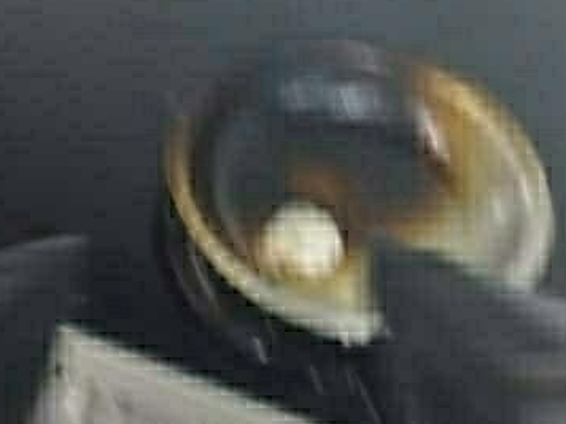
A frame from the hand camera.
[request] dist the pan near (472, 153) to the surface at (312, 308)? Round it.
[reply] 5 inches
